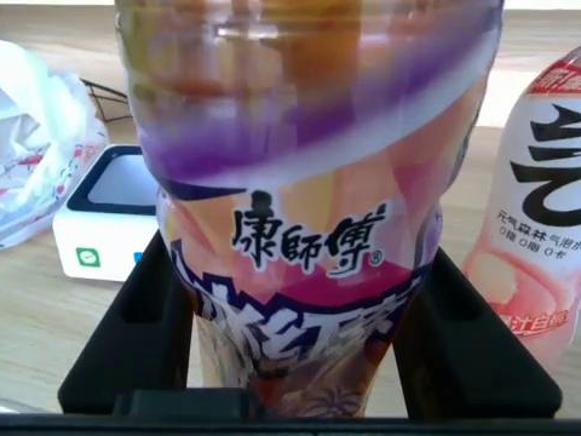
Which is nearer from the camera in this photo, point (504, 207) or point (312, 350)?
point (312, 350)

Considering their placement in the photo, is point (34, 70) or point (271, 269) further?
point (34, 70)

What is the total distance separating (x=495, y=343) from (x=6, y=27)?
2.873 feet

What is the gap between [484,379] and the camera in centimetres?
7.2

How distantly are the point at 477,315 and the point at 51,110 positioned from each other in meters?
0.486

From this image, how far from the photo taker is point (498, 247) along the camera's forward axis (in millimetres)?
212

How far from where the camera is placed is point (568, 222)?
0.596 ft

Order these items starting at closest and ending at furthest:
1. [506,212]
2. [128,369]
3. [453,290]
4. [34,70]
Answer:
[128,369]
[453,290]
[506,212]
[34,70]

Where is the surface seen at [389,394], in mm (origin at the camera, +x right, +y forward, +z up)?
(57, 238, -104)

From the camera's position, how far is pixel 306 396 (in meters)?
0.093

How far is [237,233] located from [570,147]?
0.159 metres

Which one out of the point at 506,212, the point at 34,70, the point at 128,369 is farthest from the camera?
the point at 34,70

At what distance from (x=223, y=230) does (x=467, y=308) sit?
0.056 metres

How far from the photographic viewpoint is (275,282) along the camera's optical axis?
0.074m

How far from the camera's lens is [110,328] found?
0.258 ft

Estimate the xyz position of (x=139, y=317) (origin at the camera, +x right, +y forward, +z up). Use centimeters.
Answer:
(-3.4, 8.5, -2.2)

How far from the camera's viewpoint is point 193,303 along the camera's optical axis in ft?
0.293

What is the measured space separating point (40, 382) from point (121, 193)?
0.464 ft

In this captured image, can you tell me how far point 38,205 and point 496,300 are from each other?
38.5cm

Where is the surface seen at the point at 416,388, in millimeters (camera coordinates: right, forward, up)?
(28, 90, -38)

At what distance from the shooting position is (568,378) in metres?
0.257

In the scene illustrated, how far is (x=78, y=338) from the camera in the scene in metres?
0.266
